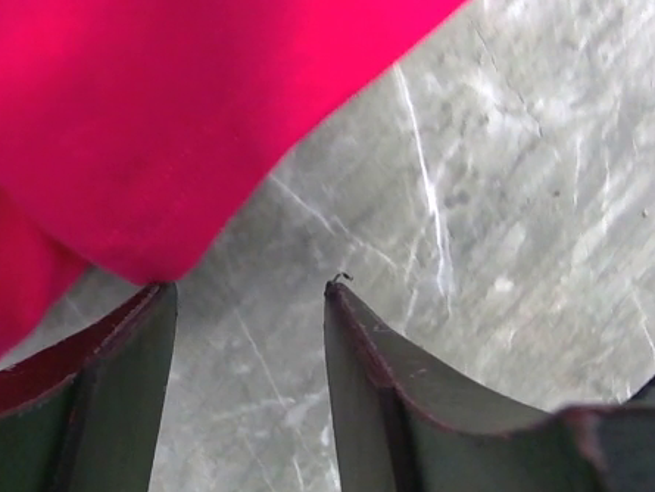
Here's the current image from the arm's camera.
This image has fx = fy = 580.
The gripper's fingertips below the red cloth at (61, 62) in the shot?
Yes
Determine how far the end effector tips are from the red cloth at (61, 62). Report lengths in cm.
About 7.1 centimetres
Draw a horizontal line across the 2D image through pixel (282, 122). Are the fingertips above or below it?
Below
